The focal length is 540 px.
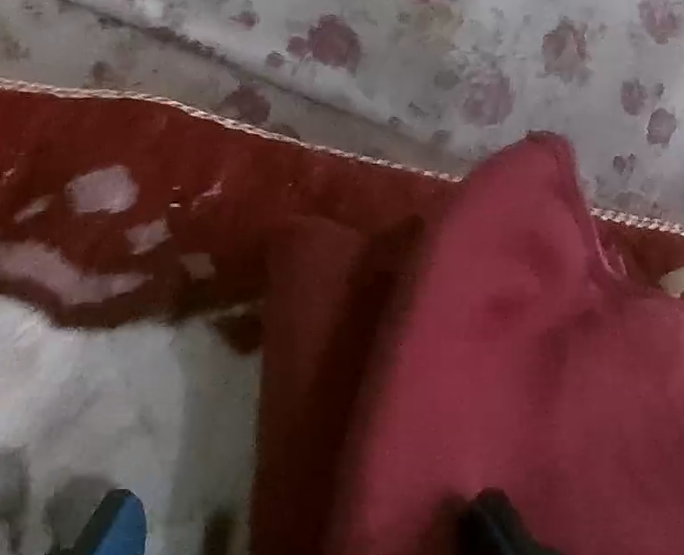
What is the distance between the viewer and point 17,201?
19.9cm

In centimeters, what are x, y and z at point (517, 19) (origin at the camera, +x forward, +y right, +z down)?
(22.7, 8.3, -12.4)

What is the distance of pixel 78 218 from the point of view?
7.32 inches

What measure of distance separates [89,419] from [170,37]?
18.3 centimetres

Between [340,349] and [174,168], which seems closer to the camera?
[340,349]

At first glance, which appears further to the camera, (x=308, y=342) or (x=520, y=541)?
(x=308, y=342)

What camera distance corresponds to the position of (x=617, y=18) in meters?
0.22

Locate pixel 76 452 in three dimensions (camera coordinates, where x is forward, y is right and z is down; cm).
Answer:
(13.8, -7.7, 4.9)

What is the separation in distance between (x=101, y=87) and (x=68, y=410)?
18.0 centimetres

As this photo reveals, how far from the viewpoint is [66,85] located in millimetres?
247

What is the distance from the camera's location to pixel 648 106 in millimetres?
242

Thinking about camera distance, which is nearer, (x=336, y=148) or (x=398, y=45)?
(x=398, y=45)

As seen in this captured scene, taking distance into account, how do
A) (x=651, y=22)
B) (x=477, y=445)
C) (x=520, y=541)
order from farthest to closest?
(x=651, y=22) → (x=477, y=445) → (x=520, y=541)

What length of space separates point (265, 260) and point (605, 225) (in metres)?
0.19

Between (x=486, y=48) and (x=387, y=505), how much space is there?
21.3 centimetres

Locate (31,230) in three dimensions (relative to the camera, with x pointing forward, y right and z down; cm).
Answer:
(17.7, -11.4, -2.1)

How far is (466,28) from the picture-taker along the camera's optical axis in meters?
0.23

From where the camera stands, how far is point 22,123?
22.8cm

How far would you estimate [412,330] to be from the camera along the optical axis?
0.368 ft

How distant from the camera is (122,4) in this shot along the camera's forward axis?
22.2 cm

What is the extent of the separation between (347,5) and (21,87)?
0.563 ft

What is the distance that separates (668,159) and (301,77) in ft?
0.66

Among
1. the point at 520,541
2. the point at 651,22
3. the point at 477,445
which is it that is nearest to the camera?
the point at 520,541
